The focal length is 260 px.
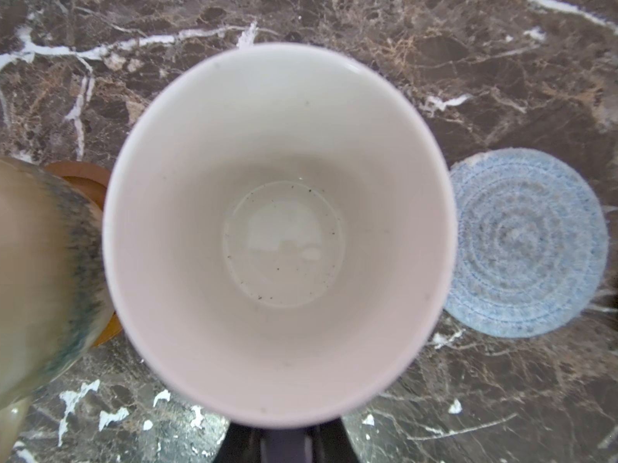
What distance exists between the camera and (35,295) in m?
0.079

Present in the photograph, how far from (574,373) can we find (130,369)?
27.1 cm

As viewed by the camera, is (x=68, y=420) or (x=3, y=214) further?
(x=68, y=420)

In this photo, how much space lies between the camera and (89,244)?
0.102 m

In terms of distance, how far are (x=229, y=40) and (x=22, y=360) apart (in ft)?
0.618

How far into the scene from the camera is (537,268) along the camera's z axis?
16.8 cm

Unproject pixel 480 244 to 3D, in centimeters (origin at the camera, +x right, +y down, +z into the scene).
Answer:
(10.0, 0.7, 16.6)

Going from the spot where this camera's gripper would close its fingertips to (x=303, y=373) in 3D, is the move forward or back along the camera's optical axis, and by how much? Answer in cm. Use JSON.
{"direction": "back", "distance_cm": 2.0}

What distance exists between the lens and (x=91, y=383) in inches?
6.00

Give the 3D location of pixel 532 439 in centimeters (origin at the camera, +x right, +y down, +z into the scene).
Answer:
(13.1, 11.6, 17.0)

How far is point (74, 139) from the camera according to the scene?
157mm

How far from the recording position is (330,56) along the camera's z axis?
67 millimetres

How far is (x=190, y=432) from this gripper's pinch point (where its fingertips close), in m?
0.111

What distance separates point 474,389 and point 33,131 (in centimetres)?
32.2

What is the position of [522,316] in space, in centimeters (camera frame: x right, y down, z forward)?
(12.3, 4.6, 16.6)

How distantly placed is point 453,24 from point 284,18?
109 millimetres

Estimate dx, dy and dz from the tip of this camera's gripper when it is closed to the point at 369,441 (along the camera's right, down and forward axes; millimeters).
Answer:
(47, 70, 70)

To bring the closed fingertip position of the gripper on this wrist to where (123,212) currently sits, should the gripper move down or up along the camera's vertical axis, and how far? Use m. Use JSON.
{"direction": "up", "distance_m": 0.055}

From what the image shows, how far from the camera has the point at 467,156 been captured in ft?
0.573

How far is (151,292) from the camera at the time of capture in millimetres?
67

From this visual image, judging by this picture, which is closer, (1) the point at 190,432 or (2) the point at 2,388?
(2) the point at 2,388

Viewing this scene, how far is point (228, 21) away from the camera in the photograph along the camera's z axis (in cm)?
16.8

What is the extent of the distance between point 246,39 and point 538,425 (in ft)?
0.945

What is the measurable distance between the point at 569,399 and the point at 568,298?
58mm
